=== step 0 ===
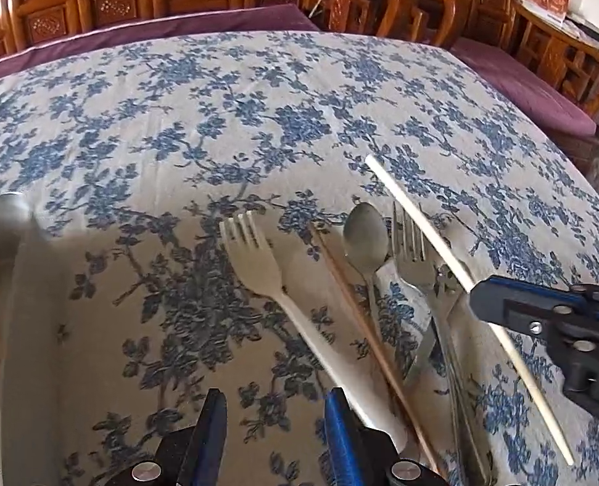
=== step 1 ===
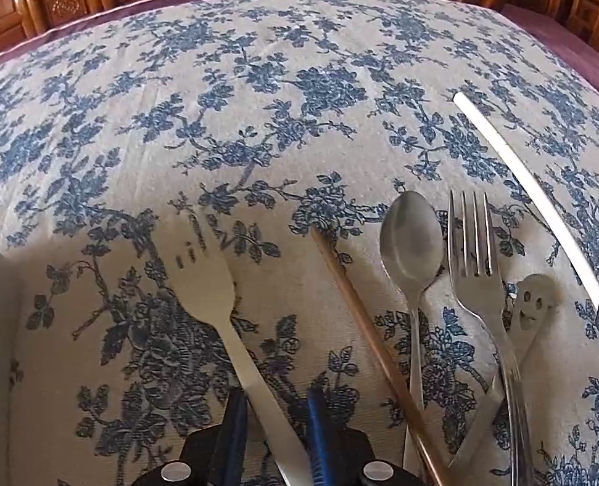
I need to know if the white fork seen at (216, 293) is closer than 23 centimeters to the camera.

Yes

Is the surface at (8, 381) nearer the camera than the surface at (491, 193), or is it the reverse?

The surface at (8, 381)

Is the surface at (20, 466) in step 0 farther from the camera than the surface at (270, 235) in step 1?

No

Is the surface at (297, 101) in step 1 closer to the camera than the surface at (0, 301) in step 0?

No

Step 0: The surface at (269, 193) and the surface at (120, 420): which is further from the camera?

The surface at (269, 193)

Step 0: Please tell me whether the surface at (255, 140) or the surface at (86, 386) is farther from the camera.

The surface at (255, 140)

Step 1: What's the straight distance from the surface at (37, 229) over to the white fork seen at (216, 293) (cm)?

11.9 centimeters

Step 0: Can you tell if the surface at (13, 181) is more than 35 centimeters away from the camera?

No

